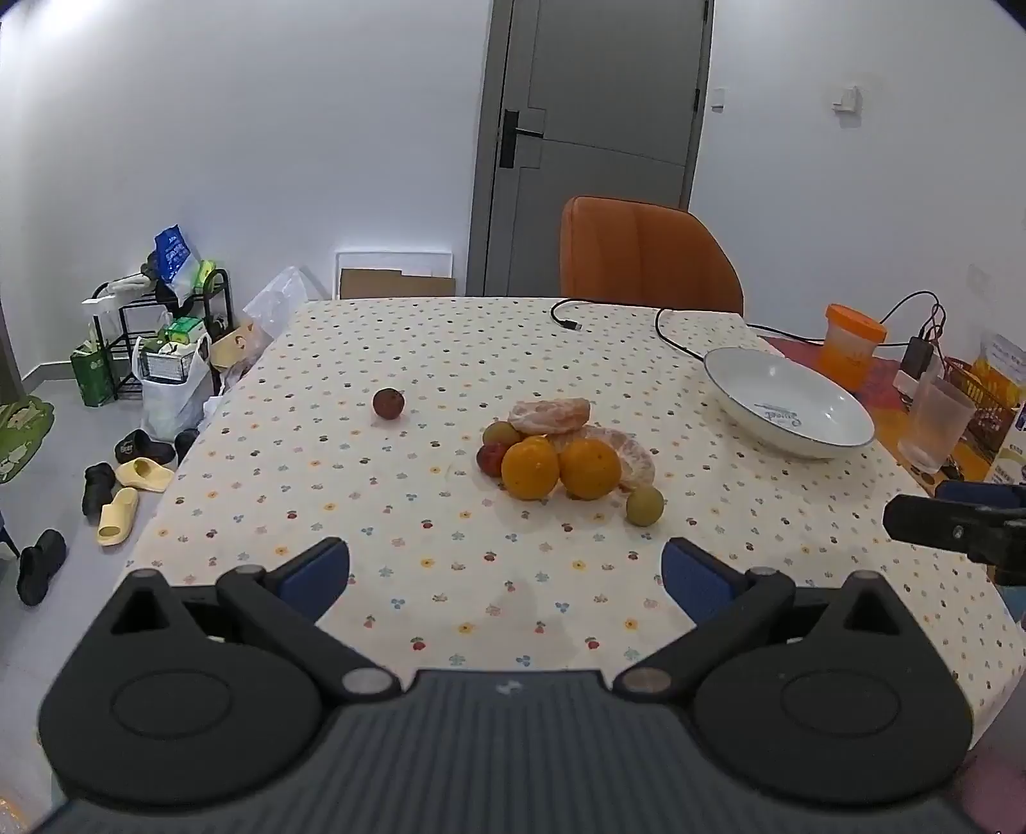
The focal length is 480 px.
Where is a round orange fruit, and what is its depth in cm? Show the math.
Position in the image: (589, 464)
Edge pixels: (586, 438), (594, 499)
Apparent size = √((594 - 586)² + (499 - 438)²) = 62 px
Physical size ≈ 4.2 cm
Depth = focal length · physical size / apparent size = 480 · 4.2 / 62 = 32.5 cm
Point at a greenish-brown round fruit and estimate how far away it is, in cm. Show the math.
Position in the image: (646, 502)
Edge pixels: (640, 526), (649, 485)
Apparent size = √((649 - 640)² + (526 - 485)²) = 42 px
Physical size ≈ 2.7 cm
Depth = focal length · physical size / apparent size = 480 · 2.7 / 42 = 30.9 cm
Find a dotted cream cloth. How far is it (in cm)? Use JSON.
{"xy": [465, 575], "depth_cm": 26.3}
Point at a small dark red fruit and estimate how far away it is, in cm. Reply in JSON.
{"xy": [386, 403], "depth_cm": 38.1}
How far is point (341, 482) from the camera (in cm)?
31.8
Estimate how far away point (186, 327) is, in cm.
141.7
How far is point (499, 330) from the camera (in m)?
0.574
